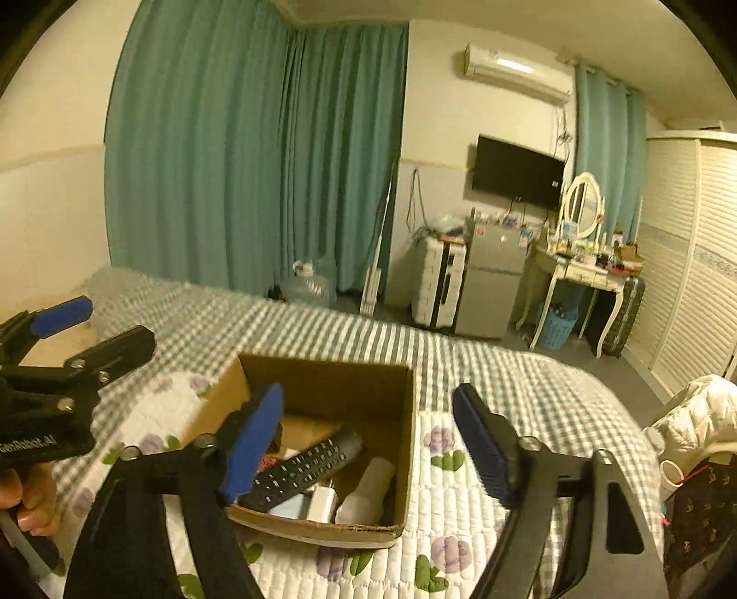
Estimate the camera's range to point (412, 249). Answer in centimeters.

Around 212.1 centimeters.

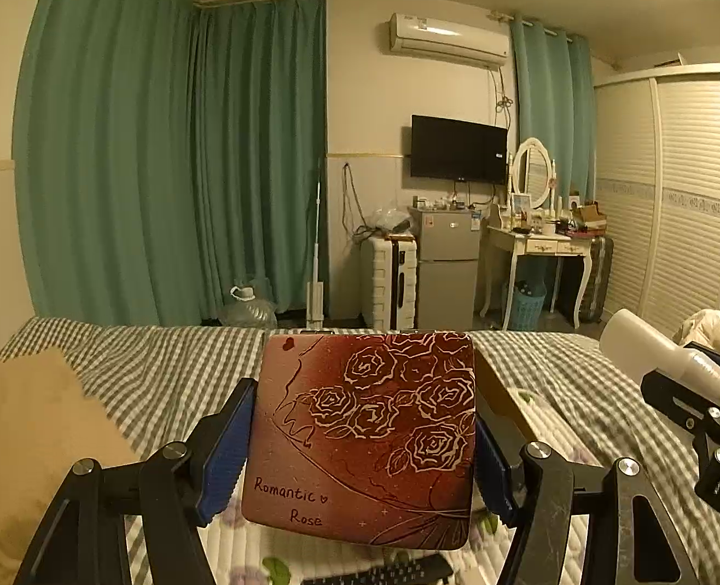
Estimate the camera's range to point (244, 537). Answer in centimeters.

Around 27.2 centimeters.

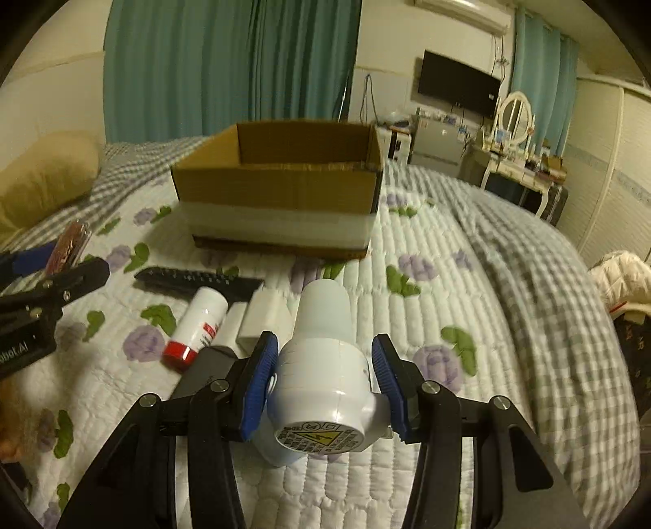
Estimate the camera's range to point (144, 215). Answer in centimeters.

Around 30.4 centimeters.

